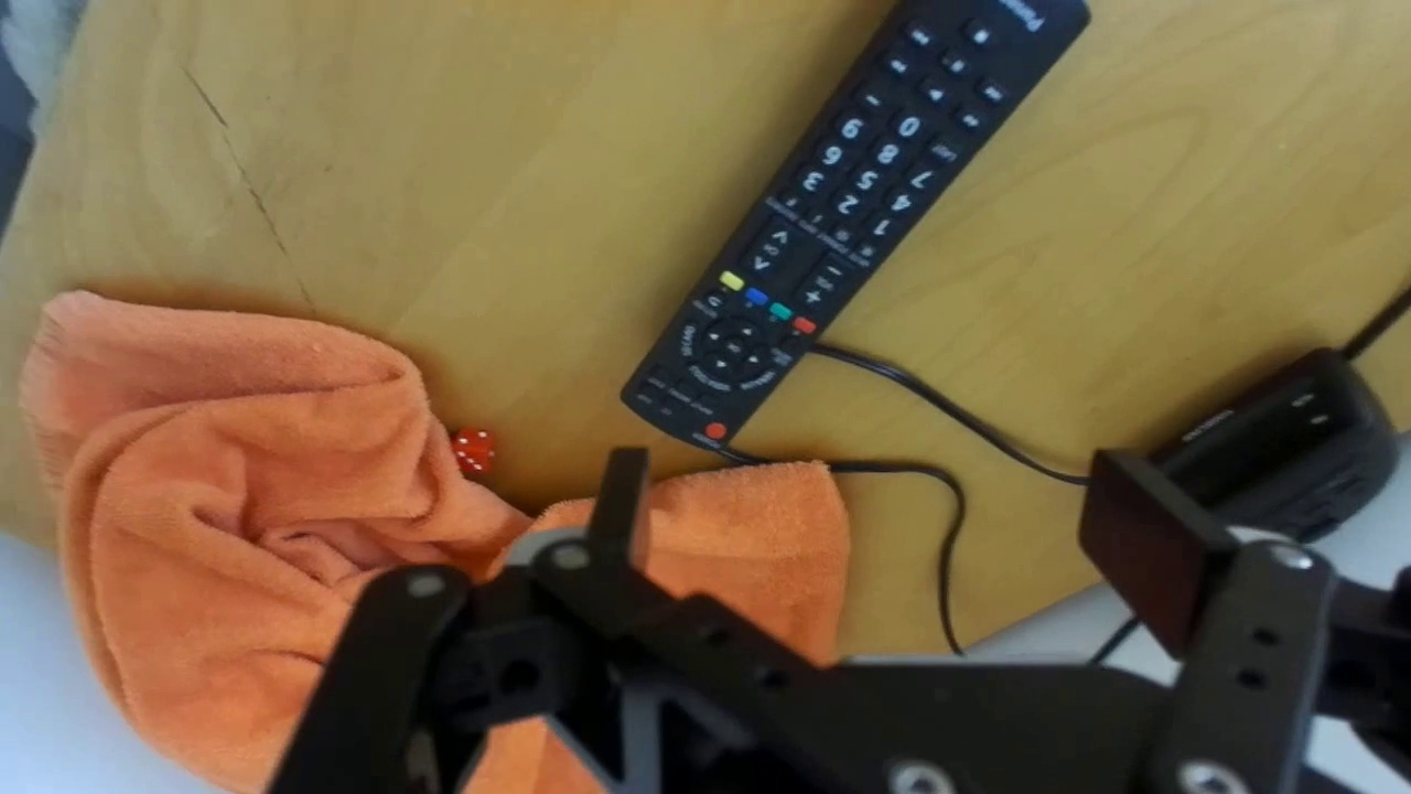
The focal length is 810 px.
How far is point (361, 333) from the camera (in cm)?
36.2
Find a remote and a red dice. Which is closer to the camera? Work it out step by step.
Remote: at (957, 58), depth ~ 24.4 cm
Red dice: at (472, 442), depth ~ 39.1 cm
Compare the depths: 24.4 < 39.1
Closer: remote
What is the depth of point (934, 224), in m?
0.305
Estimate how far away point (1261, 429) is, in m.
0.315
